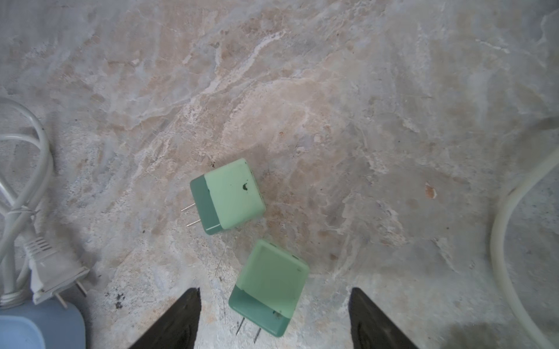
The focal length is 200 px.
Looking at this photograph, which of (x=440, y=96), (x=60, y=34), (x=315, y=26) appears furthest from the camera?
(x=60, y=34)

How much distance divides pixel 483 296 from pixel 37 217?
1.212ft

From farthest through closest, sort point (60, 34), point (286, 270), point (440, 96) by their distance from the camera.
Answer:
point (60, 34) > point (440, 96) > point (286, 270)

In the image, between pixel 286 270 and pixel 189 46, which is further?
pixel 189 46

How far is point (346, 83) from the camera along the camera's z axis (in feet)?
0.555

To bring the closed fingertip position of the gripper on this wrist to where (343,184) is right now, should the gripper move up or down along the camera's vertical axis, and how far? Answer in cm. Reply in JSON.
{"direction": "up", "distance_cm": 5.3}

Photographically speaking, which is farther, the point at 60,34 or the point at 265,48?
the point at 60,34

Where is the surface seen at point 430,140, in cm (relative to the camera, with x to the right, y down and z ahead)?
(12.8, -3.5, 15.5)

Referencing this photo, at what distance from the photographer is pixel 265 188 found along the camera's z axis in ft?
0.536

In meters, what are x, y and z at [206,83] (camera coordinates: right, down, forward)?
(-0.059, -0.092, 0.184)

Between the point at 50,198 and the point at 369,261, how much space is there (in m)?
0.285

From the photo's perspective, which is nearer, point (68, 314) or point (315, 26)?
point (68, 314)

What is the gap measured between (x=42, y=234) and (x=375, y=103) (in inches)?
12.32

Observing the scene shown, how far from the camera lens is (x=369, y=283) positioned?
145 millimetres

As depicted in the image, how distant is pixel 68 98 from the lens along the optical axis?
0.651 feet

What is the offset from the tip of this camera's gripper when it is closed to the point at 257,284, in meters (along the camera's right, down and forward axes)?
(-0.006, 0.009, 0.034)

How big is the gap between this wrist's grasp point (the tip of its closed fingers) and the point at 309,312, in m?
0.071

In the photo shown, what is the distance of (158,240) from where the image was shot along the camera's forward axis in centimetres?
16.7

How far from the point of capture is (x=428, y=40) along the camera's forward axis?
167 mm

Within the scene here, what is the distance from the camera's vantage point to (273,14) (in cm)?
18.7

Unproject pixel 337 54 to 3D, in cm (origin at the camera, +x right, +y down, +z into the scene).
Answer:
(6.0, -11.1, 17.4)

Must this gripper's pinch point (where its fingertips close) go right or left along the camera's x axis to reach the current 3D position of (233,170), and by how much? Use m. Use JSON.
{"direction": "left", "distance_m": 0.025}

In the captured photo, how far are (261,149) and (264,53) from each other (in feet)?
0.287

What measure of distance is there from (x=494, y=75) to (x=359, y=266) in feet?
0.589

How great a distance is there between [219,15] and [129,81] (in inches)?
4.19

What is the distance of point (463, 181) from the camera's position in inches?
5.84

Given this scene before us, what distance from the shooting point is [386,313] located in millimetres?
141
